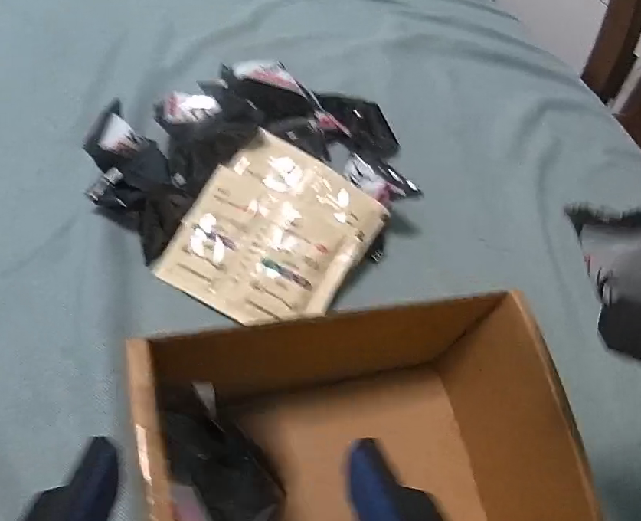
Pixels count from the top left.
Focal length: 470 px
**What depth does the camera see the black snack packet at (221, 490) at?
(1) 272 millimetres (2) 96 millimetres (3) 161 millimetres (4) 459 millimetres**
3

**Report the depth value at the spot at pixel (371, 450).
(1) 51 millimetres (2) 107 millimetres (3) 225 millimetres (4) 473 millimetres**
2

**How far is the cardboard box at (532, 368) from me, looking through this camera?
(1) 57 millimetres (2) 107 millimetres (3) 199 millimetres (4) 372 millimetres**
3

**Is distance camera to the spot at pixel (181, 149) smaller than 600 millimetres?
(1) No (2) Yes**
2

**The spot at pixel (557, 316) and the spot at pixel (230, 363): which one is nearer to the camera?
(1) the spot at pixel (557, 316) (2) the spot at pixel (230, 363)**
2

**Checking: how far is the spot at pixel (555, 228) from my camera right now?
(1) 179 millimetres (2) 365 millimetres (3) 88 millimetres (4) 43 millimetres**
2

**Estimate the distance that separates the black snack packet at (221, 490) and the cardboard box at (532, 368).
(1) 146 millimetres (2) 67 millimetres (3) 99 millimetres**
1

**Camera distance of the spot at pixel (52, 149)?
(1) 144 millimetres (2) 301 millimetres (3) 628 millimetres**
2

